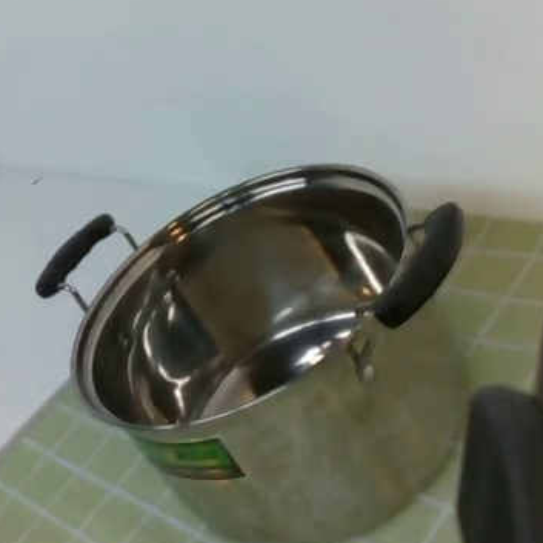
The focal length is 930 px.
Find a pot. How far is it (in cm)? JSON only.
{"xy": [268, 349], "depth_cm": 68.6}
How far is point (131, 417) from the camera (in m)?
0.593
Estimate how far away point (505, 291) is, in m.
0.654
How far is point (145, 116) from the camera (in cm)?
100.5
